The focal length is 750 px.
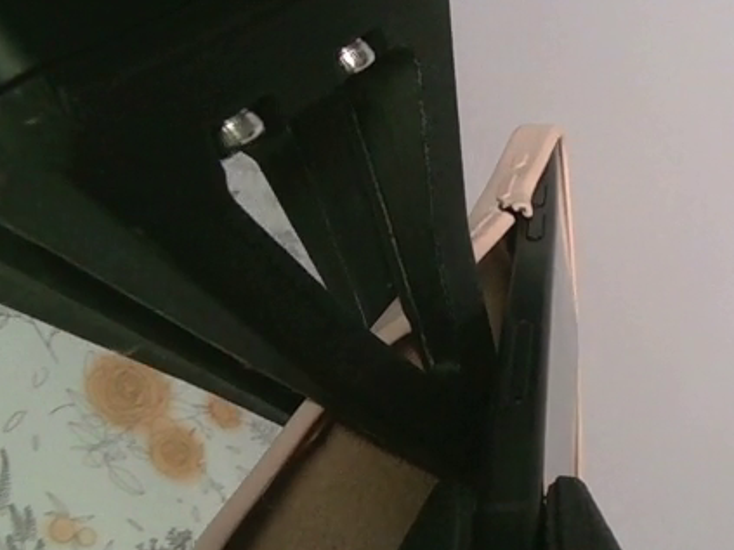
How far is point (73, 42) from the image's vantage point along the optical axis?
0.240ft

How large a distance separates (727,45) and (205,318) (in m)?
0.451

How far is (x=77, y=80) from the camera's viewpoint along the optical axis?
2.86 inches

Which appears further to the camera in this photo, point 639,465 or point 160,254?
point 639,465

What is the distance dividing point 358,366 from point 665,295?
45.1cm

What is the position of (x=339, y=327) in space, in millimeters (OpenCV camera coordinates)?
(-3, 7, 98)

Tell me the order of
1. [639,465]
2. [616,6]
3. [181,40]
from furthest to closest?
1. [639,465]
2. [616,6]
3. [181,40]

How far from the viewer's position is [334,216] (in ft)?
0.421

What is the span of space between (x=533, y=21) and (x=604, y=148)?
103 millimetres

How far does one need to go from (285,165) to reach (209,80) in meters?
0.051

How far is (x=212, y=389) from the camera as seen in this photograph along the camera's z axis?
0.118m

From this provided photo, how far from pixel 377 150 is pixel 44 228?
0.049m

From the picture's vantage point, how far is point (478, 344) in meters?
0.118

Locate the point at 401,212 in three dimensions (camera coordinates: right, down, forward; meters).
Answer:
(0.006, -0.010, 0.115)

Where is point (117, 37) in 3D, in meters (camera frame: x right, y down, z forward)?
(-0.023, -0.023, 0.076)

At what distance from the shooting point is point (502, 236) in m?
0.137

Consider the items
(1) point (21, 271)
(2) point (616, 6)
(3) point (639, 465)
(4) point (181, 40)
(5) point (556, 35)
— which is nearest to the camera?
(4) point (181, 40)

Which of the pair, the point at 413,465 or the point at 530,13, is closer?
the point at 413,465

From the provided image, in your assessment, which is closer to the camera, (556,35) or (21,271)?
(21,271)

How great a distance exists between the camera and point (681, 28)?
0.451 m

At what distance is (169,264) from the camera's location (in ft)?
0.268

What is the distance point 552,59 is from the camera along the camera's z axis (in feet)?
1.669
